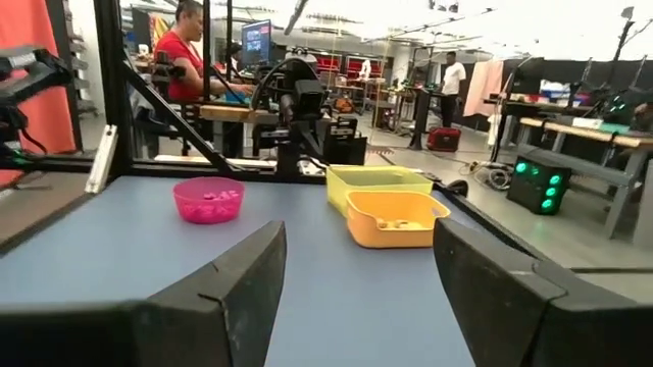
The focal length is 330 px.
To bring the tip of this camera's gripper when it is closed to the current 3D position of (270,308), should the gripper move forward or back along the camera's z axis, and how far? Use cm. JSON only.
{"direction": "back", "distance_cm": 2.3}

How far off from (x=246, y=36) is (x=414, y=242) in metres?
2.694

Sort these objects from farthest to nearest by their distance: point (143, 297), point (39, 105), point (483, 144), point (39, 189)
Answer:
point (483, 144) → point (39, 105) → point (39, 189) → point (143, 297)

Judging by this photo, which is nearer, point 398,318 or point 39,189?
point 398,318

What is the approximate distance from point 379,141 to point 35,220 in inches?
173.60

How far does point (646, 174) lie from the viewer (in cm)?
259.2

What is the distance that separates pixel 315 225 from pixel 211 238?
0.168 meters

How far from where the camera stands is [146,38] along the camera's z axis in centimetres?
364.7

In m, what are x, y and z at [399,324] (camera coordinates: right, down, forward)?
(0.078, 0.149, 0.345)

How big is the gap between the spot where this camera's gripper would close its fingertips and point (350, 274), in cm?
33.2

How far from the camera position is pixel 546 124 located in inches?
122.06

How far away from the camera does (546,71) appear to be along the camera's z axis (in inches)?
158.38

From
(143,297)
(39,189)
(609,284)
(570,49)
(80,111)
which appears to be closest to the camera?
(143,297)

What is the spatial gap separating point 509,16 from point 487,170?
2.223m

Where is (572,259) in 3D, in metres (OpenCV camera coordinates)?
(1.704, 0.529, 2.256)

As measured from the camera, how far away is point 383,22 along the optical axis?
4.530m

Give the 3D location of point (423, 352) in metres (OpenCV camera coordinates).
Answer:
(0.094, 0.161, 0.313)

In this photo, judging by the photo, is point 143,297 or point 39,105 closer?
point 143,297

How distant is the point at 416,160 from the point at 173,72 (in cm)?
288.4

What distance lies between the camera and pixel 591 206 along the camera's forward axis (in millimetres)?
3336

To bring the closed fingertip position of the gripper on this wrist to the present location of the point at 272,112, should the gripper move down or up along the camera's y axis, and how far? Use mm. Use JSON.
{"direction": "up", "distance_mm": 141}

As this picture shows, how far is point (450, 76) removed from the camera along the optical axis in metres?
4.514

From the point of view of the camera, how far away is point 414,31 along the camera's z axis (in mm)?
4604

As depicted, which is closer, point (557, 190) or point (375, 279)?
point (375, 279)

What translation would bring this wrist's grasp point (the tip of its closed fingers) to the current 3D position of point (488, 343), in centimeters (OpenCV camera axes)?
(2.7, 1.9, -3.3)

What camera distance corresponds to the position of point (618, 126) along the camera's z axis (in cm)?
276.6

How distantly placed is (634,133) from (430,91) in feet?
7.763
